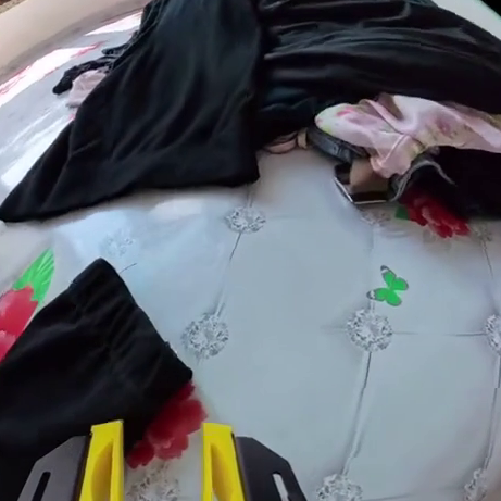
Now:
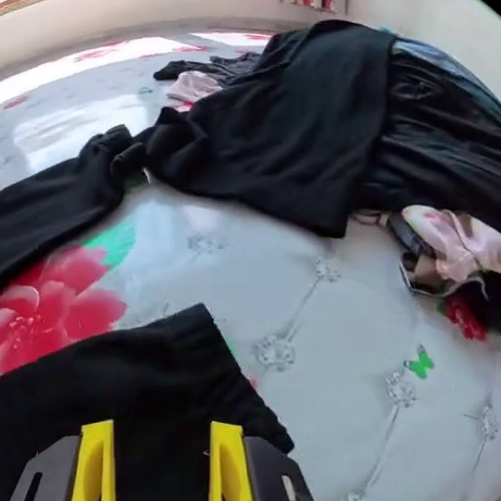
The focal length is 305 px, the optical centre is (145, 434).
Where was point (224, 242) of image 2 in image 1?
[134, 236]
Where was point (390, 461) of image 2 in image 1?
[374, 421]
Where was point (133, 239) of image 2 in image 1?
[52, 266]
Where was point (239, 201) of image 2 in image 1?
[142, 187]
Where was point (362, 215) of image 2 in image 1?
[277, 145]
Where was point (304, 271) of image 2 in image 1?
[223, 231]
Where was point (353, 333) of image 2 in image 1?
[294, 280]
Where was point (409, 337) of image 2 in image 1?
[367, 261]
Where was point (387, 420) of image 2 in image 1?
[359, 371]
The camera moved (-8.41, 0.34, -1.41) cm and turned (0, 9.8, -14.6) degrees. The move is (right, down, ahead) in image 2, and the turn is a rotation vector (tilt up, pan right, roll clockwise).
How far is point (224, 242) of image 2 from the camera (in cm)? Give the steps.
In image 1: (134, 236)
Lens distortion: too large to triangulate
Depth by eye ≈ 26.6 cm
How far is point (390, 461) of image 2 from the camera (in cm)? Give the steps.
In image 1: (374, 421)
Lens distortion: too large to triangulate
Depth by eye ≈ 19.8 cm
